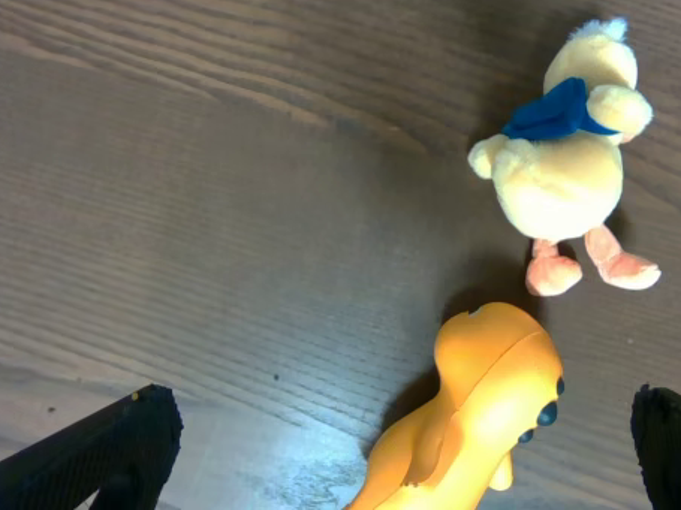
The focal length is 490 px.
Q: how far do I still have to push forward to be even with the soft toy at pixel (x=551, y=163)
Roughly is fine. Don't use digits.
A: sixteen centimetres
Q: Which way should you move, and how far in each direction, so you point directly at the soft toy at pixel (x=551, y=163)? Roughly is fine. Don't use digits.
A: right: seven centimetres; up: zero centimetres
